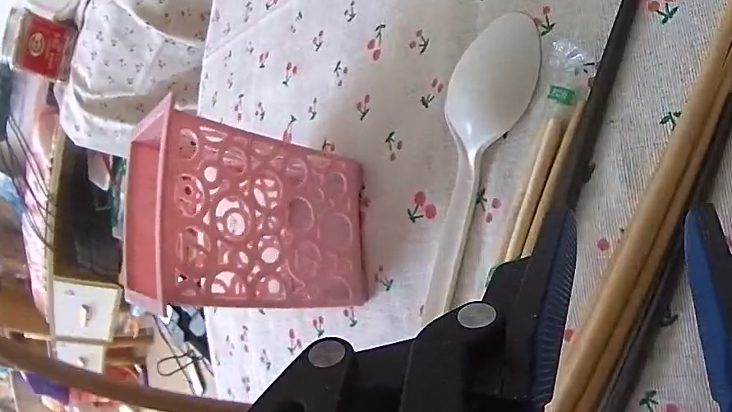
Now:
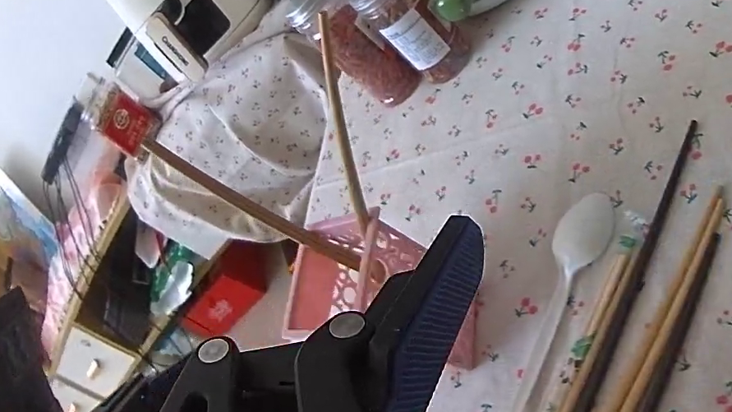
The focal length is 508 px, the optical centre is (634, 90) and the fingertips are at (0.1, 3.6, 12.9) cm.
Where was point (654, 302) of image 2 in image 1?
[611, 203]
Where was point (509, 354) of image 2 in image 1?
[406, 282]
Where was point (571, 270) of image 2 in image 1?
[475, 145]
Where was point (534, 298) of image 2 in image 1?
[430, 192]
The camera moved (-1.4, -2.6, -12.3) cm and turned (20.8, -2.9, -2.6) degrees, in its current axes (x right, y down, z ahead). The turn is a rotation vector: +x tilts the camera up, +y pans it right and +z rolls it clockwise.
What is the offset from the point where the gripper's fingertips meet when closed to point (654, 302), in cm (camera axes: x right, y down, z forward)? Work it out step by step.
In image 1: (611, 203)
Lens distortion: too large to triangulate
Estimated depth ~ 25.9 cm
Right of the camera ~ 1.1 cm
Down from the camera ~ 11.5 cm
Offset = (right, down, depth) - fingertips = (1.1, 11.5, 25.9) - (0.1, 3.6, 12.9) = (1.0, 7.9, 13.0) cm
Would closing now pinch that exact spot? no
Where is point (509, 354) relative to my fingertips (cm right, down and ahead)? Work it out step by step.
In image 1: (406, 282)
Lens distortion: too large to triangulate
Estimated depth ~ 26.9 cm
Right of the camera ~ -7.5 cm
Down from the camera ~ 15.9 cm
Offset = (right, down, depth) - fingertips = (-7.5, 15.9, 26.9) - (0.1, 3.6, 12.9) = (-7.6, 12.3, 14.0) cm
Would closing now pinch that exact spot? no
